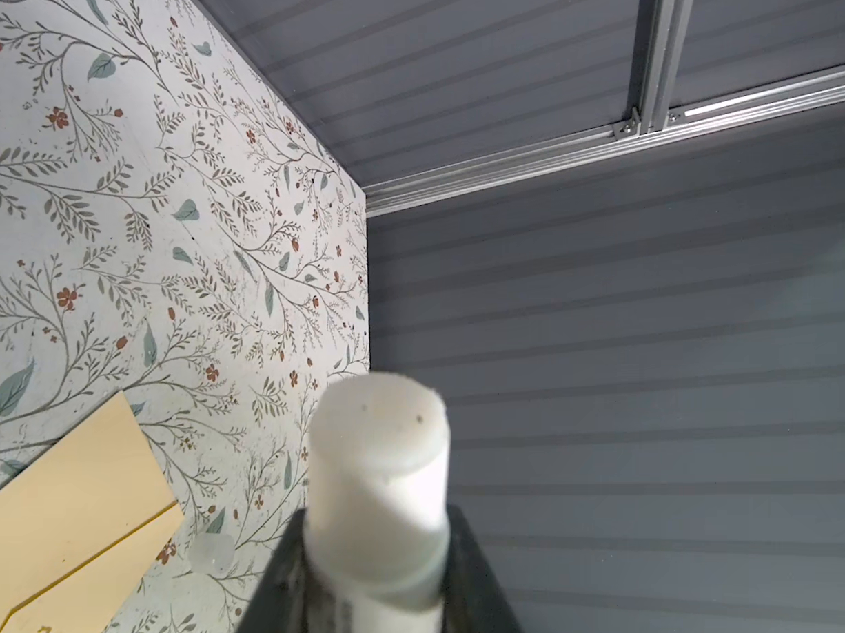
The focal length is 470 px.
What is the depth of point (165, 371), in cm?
35.9
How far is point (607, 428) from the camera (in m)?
0.599
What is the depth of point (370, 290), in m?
0.808
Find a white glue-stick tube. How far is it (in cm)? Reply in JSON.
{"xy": [376, 515], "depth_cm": 6.7}
